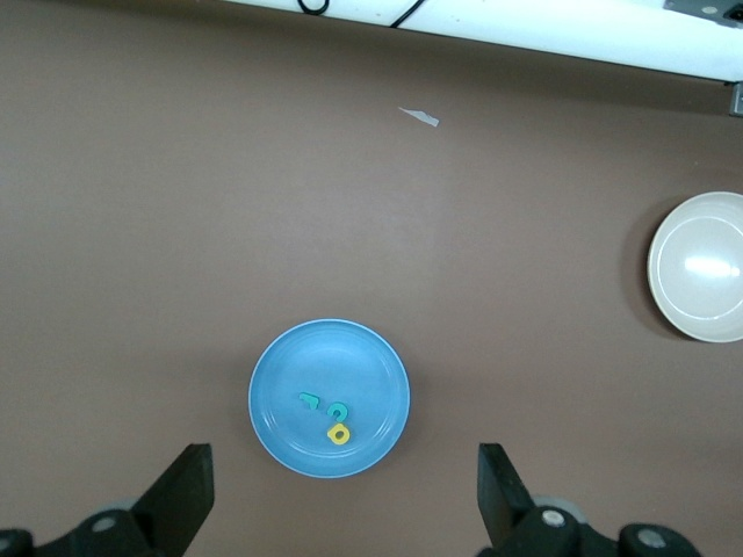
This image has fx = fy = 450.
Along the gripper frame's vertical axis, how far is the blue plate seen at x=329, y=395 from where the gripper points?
down by 115mm
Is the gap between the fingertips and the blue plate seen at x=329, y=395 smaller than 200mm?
no
